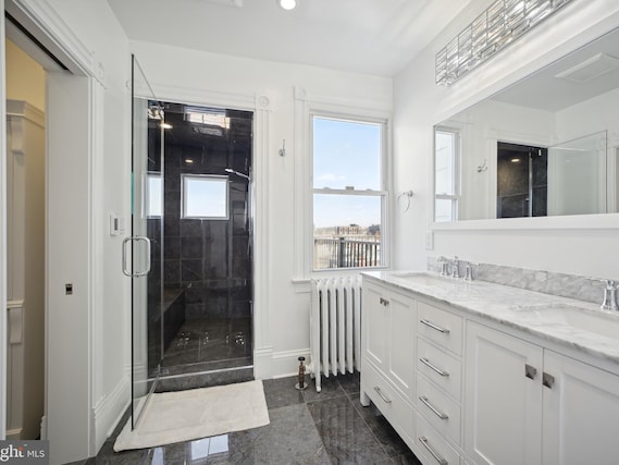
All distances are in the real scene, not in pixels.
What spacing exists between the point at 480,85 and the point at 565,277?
1219 millimetres

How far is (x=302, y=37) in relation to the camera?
2.10 meters

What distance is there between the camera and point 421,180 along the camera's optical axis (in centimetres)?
224

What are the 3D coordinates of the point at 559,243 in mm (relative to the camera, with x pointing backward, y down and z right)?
(-1256, 52, 1189)

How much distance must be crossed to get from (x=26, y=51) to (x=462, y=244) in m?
2.58

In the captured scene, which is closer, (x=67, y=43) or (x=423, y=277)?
(x=67, y=43)

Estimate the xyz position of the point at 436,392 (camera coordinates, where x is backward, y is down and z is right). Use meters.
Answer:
(-1.25, 0.74, 0.59)

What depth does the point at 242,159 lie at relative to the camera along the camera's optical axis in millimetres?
2653

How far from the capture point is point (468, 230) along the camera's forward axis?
1.77 m

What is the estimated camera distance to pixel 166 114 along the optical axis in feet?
8.02

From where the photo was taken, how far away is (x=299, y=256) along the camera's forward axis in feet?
8.11

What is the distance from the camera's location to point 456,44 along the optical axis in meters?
1.79

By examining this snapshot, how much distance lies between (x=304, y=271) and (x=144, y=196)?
53.4 inches

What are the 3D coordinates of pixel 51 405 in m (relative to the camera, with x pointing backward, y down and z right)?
(-1.54, 0.92, -1.37)

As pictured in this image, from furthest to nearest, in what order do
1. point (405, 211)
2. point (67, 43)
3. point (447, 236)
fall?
point (405, 211) > point (447, 236) > point (67, 43)

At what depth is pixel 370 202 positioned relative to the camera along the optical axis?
8.85 ft

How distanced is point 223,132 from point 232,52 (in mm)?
656

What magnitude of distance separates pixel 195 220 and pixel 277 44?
1815 mm

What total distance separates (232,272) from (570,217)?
8.54 feet

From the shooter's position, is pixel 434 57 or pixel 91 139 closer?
pixel 91 139

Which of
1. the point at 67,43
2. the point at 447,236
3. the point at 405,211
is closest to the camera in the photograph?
the point at 67,43

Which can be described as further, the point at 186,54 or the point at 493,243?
the point at 186,54

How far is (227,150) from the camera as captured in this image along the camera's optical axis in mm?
2741
